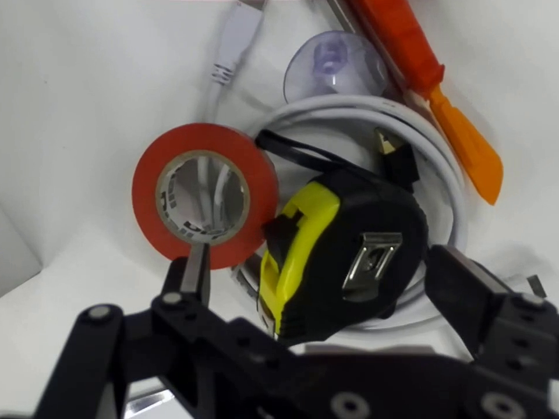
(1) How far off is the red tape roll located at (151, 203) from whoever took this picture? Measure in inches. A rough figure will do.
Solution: Roughly 7 inches from the viewpoint.
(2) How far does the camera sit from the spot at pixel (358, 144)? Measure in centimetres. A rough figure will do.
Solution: Somewhere near 20 centimetres.
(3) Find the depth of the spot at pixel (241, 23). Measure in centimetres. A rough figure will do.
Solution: 18 centimetres.
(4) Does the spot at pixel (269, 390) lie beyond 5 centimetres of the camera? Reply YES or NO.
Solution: YES
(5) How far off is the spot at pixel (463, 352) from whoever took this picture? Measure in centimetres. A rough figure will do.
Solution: About 23 centimetres from the camera.
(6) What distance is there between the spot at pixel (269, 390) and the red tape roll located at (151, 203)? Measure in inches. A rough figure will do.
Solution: The distance is about 5 inches.
